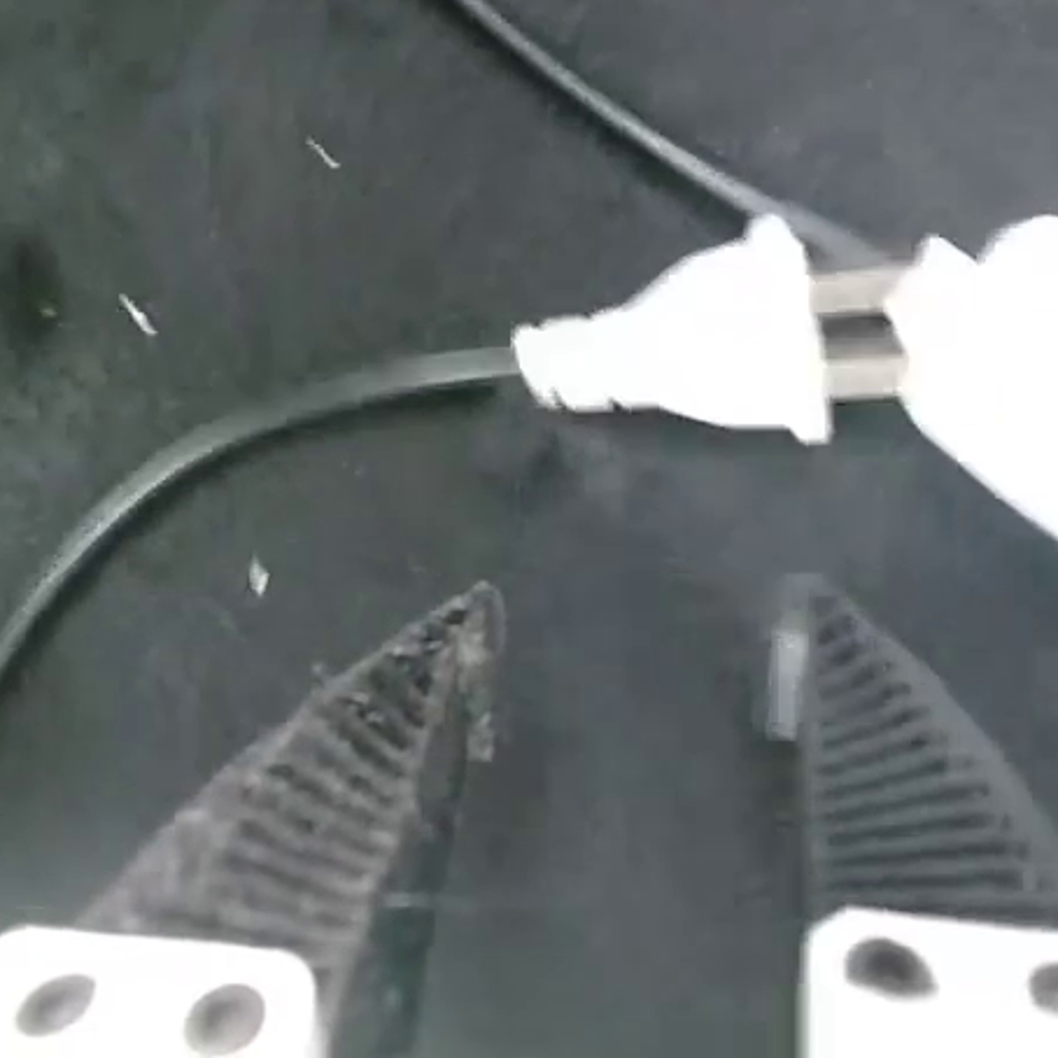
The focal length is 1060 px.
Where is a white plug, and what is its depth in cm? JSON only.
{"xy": [716, 346], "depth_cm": 13.5}
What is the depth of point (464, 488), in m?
0.148
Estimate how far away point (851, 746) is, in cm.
10.0
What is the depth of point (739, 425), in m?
0.145
